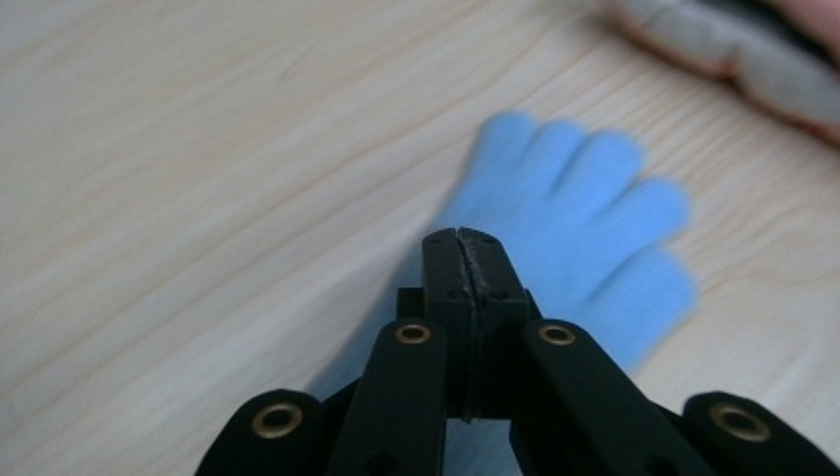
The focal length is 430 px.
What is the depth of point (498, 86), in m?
0.171
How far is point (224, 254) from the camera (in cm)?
14.1
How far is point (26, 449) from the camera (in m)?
0.117
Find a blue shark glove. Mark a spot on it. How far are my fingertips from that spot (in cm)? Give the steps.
Where the fingertips would meet: pixel (459, 262), depth ≈ 11.2 cm
Blue shark glove: pixel (551, 193), depth ≈ 15.1 cm
Ahead = object depth - fingertip depth = 15.1 - 11.2 = 3.9 cm
Right of the fingertips ≈ 3.6 cm
Down from the fingertips ≈ -2.2 cm
Straight-line distance = sqrt(ahead^2 + right^2 + down^2) = sqrt(3.9^2 + 3.6^2 + (-2.2)^2) = 5.7 cm
